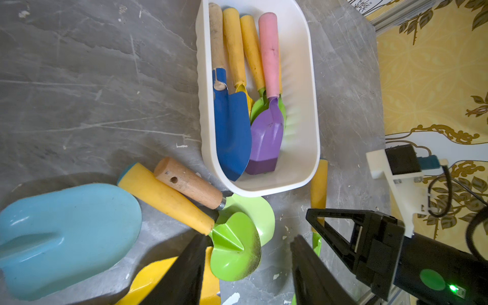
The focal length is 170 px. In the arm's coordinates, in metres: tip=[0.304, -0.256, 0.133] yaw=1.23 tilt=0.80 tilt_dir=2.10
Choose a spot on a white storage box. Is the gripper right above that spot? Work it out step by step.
White storage box: pixel (297, 164)
Where the gripper would land: (193, 209)
Error right in the picture ≈ 0.150 m
Error up in the picture ≈ 0.044 m
Picture right, in the arm's axes = (cos(yaw), sin(yaw)) = (cos(1.23), sin(1.23)) = (0.334, 0.942)
Picture up, in the arm's axes = (-sin(yaw), cos(yaw)) = (-0.942, 0.334)
Move = error right × picture right + error up × picture up = 0.150 × (0.334, 0.942) + 0.044 × (-0.942, 0.334) = (0.009, 0.156) m
Target = tip + move = (0.304, -0.256) + (0.009, 0.156) = (0.313, -0.100) m
Distance to move = √(0.009² + 0.156²) = 0.156 m
Lined up (within 0.02 m)? 0.156 ≥ 0.02, so no
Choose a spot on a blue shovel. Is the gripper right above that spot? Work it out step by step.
Blue shovel: pixel (70, 231)
Where the gripper would land: (193, 209)
Error right in the picture ≈ -0.098 m
Error up in the picture ≈ -0.010 m
Picture right, in the arm's axes = (cos(yaw), sin(yaw)) = (cos(1.23), sin(1.23)) = (0.334, 0.942)
Picture up, in the arm's axes = (-sin(yaw), cos(yaw)) = (-0.942, 0.334)
Move = error right × picture right + error up × picture up = -0.098 × (0.334, 0.942) + (-0.010) × (-0.942, 0.334) = (-0.023, -0.096) m
Target = tip + move = (0.304, -0.256) + (-0.023, -0.096) = (0.281, -0.352) m
Distance to move = √((-0.023)² + (-0.096)²) = 0.099 m
Lined up (within 0.02 m)? 0.099 ≥ 0.02, so no
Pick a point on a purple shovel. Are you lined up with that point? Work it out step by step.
Purple shovel: pixel (267, 127)
Where the gripper would land: (193, 209)
Error right in the picture ≈ 0.088 m
Error up in the picture ≈ 0.089 m
Picture right, in the arm's axes = (cos(yaw), sin(yaw)) = (cos(1.23), sin(1.23)) = (0.334, 0.942)
Picture up, in the arm's axes = (-sin(yaw), cos(yaw)) = (-0.942, 0.334)
Move = error right × picture right + error up × picture up = 0.088 × (0.334, 0.942) + 0.089 × (-0.942, 0.334) = (-0.054, 0.113) m
Target = tip + move = (0.304, -0.256) + (-0.054, 0.113) = (0.250, -0.143) m
Distance to move = √((-0.054)² + 0.113²) = 0.125 m
Lined up (within 0.02 m)? 0.125 ≥ 0.02, so no
